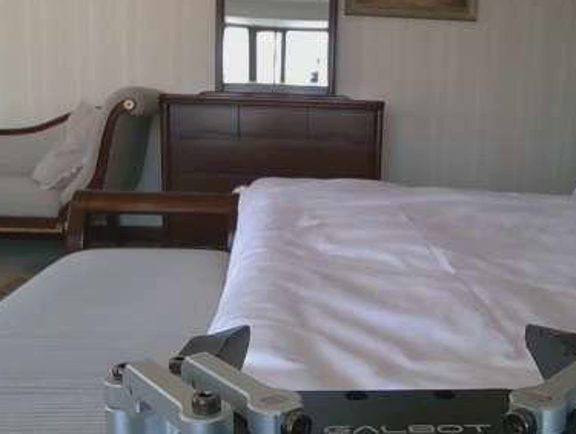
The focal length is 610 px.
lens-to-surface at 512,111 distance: 3.6 metres
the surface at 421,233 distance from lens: 1.0 metres
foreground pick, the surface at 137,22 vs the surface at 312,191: the surface at 312,191
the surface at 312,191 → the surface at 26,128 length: 2.6 metres
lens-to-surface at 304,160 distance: 3.2 metres
